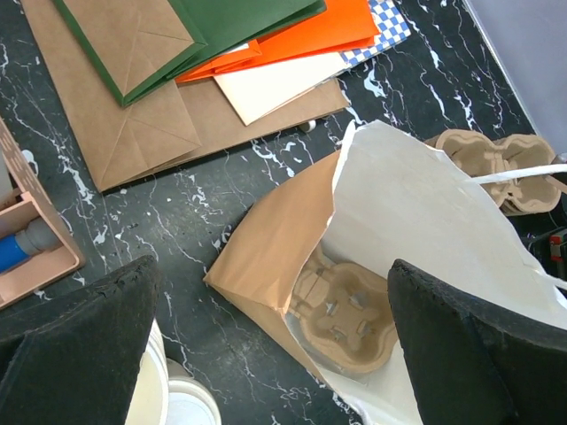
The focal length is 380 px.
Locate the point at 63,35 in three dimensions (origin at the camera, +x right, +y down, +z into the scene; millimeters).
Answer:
(-229, -184, 393)

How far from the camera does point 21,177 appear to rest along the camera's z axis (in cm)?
32.9

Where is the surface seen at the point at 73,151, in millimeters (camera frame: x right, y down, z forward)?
(-225, -65, 405)

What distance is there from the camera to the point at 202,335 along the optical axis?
0.425 meters

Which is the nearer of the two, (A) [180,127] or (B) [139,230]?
(A) [180,127]

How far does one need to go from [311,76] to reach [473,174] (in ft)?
0.823

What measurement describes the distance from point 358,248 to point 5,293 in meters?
0.350

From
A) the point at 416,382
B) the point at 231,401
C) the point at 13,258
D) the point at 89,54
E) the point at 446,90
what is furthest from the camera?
the point at 446,90

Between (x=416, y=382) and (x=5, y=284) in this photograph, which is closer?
(x=416, y=382)

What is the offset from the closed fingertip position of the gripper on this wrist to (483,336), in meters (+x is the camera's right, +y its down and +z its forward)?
(0.046, 0.007, -0.069)

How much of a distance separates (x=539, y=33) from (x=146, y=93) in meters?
0.606

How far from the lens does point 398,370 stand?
39.1cm

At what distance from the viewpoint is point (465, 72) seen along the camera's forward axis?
0.602 m

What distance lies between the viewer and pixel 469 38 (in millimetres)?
614

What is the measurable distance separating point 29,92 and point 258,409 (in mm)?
428

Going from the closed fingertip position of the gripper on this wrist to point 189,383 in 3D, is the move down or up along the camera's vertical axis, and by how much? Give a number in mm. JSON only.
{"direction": "down", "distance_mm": 121}

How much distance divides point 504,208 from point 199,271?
1.314 feet

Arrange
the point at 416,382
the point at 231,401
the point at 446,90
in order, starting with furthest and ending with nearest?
the point at 446,90 > the point at 231,401 > the point at 416,382

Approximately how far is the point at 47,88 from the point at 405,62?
0.470 meters

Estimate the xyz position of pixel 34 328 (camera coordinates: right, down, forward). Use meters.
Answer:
(-0.050, 0.023, 0.075)

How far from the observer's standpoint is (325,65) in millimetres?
459

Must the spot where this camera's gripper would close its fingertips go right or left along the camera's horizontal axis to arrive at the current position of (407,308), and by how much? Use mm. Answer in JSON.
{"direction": "right", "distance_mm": 45}

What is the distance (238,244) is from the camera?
36.0 cm

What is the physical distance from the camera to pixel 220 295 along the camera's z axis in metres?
0.437

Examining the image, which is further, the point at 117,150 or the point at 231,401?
the point at 231,401

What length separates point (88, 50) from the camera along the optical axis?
382mm

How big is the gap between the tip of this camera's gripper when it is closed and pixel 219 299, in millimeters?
306
